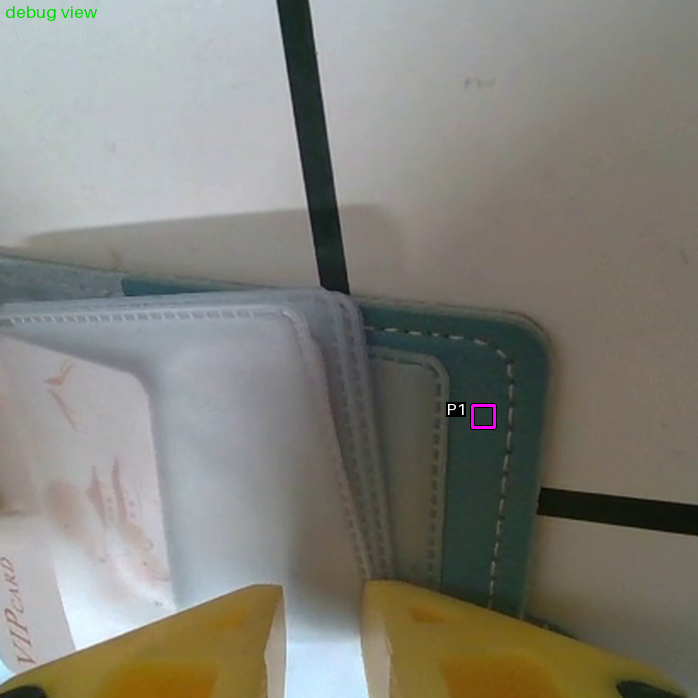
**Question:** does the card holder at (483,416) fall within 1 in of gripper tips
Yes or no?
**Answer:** no

